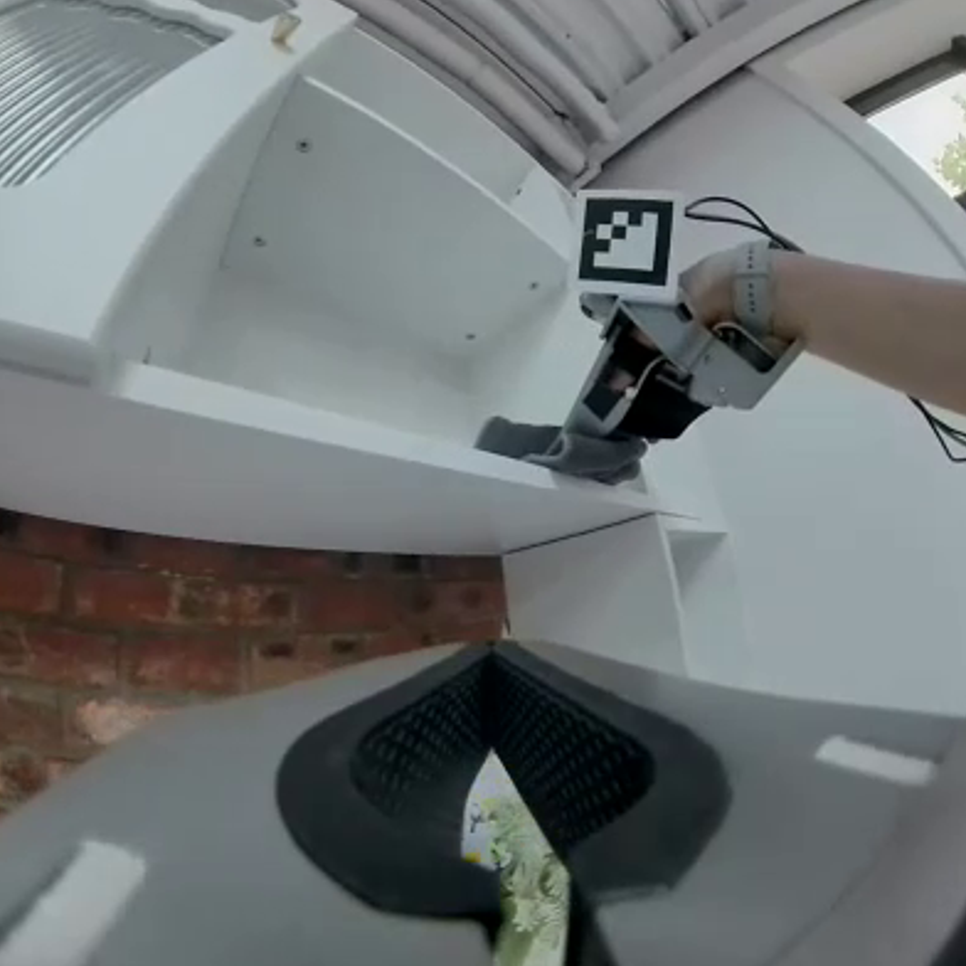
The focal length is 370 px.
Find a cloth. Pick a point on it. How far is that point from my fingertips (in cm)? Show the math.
Where the fingertips would meet: pixel (522, 634), depth ~ 11.0 cm
Cloth: pixel (607, 462), depth ~ 25.4 cm
Ahead = object depth - fingertip depth = 25.4 - 11.0 = 14.4 cm
Right of the fingertips ~ 6.9 cm
Down from the fingertips ~ -5.4 cm
Straight-line distance = sqrt(ahead**2 + right**2 + down**2) = sqrt(14.4**2 + 6.9**2 + (-5.4)**2) = 16.9 cm
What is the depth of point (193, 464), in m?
0.142
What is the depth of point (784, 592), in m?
0.731
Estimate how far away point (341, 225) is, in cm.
35.0
